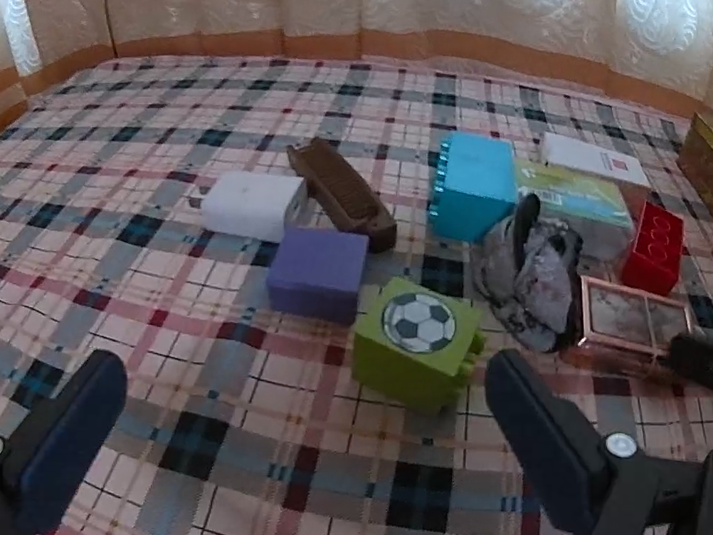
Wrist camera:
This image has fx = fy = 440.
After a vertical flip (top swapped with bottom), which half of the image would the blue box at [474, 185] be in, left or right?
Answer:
right
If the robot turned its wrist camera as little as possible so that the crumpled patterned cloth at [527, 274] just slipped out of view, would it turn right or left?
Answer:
left
